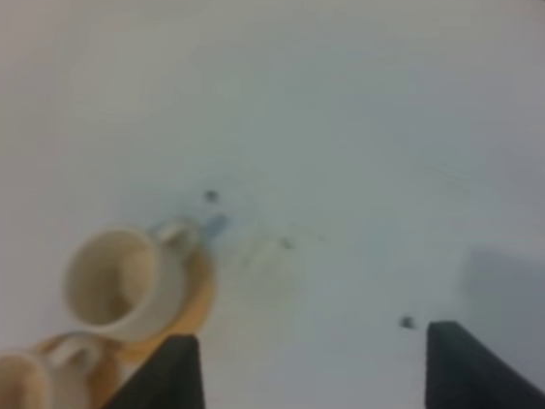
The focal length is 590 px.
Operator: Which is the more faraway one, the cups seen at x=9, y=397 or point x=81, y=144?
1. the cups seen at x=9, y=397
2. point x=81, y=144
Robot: 2
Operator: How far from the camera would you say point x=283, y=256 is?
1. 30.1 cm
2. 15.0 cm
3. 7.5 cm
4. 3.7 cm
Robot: 1
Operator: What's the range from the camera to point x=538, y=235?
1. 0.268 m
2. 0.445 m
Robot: 1
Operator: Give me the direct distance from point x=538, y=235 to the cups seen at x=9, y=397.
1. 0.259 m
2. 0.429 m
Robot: 1
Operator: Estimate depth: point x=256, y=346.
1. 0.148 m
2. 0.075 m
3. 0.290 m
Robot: 3
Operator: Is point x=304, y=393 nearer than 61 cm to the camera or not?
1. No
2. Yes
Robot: 2
